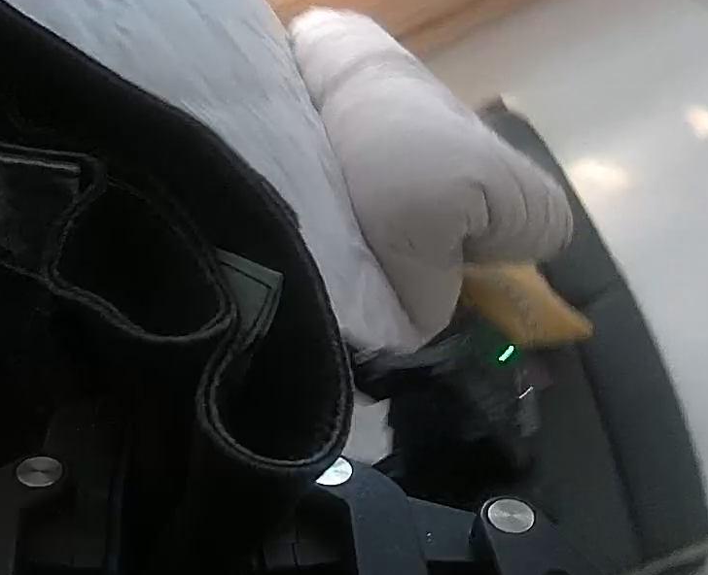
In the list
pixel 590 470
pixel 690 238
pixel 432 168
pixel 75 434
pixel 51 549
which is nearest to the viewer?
pixel 51 549

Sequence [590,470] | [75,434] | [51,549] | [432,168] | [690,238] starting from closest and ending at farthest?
[51,549] < [75,434] < [432,168] < [590,470] < [690,238]

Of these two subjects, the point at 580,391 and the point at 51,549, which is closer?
the point at 51,549

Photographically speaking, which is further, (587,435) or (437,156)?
(587,435)

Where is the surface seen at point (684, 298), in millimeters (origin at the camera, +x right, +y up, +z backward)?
(1385, -93, -2207)

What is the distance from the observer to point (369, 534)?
0.075m

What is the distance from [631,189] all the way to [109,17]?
2.493 meters

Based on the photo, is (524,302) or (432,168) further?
(524,302)

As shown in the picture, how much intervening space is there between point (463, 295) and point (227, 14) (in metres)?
1.098

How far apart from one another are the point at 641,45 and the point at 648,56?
8.7cm

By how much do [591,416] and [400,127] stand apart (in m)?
1.185

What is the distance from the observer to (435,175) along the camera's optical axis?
1.257 metres

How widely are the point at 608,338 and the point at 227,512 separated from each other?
85.56 inches

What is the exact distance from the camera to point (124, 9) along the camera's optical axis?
0.531 metres

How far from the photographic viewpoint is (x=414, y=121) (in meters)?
1.353

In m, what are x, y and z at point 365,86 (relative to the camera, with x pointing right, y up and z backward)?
(0.042, 0.504, -1.469)

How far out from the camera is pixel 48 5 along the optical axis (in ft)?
1.251

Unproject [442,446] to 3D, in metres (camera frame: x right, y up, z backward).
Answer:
(0.036, -0.060, -0.222)

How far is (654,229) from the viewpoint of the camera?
2365 mm

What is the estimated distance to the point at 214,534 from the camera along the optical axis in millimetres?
83

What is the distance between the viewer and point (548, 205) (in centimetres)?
145.6

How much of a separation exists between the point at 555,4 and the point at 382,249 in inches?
99.50

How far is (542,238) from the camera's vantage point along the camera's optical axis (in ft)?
4.766
